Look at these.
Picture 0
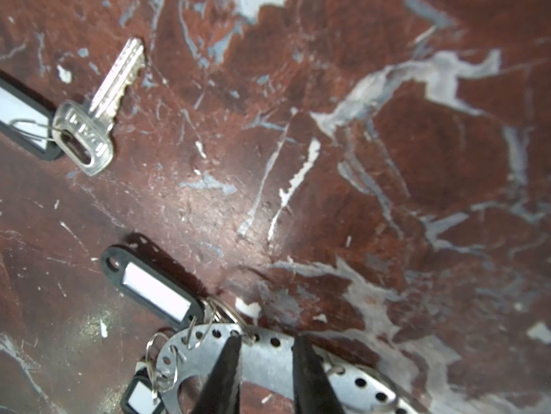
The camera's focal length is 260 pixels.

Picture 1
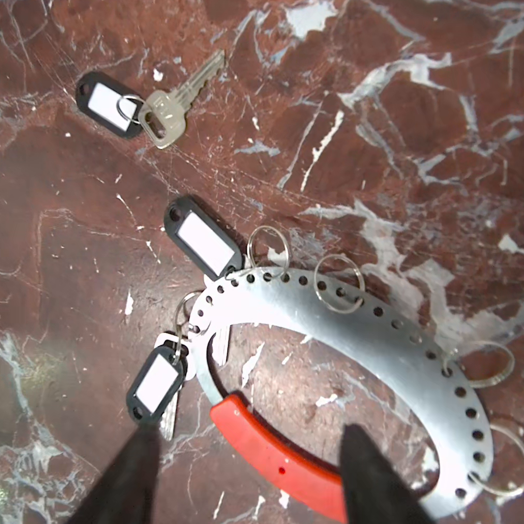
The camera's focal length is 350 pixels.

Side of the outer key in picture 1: left.
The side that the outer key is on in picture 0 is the left.
